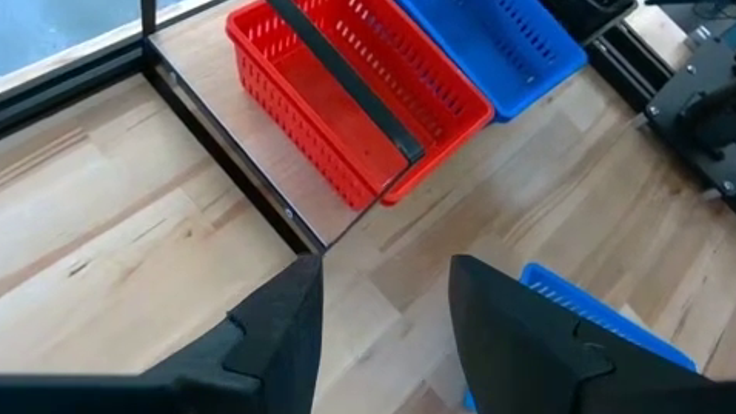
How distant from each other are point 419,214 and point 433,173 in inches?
1.73

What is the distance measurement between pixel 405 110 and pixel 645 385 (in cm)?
32.7

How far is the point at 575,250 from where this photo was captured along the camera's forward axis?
1.500ft

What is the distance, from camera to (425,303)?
39.1 centimetres

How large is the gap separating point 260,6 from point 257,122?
7.8cm

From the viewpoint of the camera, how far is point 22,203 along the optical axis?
0.321 metres

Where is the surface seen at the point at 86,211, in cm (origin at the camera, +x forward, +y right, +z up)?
(33.3, -19.2, -0.3)

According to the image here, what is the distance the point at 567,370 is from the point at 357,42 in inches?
13.33

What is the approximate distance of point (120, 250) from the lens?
33.1 cm

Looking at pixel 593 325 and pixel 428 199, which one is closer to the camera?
pixel 593 325

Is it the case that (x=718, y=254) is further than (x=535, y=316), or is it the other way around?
(x=718, y=254)

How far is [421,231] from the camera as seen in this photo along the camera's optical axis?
1.353 feet

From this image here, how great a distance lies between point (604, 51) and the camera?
55.1 cm

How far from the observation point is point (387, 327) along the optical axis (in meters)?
0.374

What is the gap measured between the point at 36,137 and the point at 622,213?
0.508m

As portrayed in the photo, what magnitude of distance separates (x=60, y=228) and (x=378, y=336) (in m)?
0.231

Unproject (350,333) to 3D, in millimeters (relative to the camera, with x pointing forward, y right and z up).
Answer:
(364, -13, -91)

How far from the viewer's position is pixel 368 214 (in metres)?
0.401

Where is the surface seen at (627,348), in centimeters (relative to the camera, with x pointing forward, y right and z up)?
(6.8, 3.5, -1.9)

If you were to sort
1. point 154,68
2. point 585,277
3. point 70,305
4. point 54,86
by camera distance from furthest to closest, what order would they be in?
point 585,277 > point 154,68 > point 54,86 > point 70,305

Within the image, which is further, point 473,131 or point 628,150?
point 628,150

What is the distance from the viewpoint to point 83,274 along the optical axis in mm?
319

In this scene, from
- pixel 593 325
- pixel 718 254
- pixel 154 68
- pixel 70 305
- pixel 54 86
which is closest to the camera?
pixel 593 325
